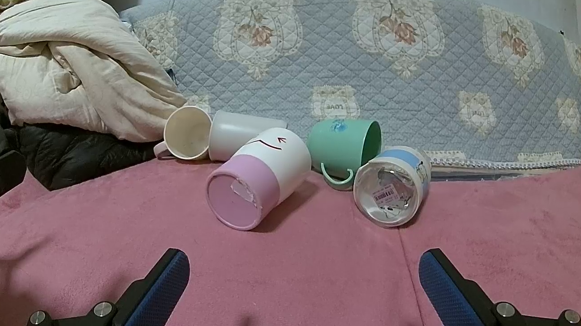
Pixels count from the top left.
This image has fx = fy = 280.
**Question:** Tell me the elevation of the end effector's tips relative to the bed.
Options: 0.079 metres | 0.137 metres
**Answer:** 0.079 metres

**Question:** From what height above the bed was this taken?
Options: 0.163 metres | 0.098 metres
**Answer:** 0.163 metres

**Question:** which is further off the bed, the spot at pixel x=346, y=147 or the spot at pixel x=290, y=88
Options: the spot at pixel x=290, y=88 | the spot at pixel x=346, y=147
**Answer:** the spot at pixel x=290, y=88

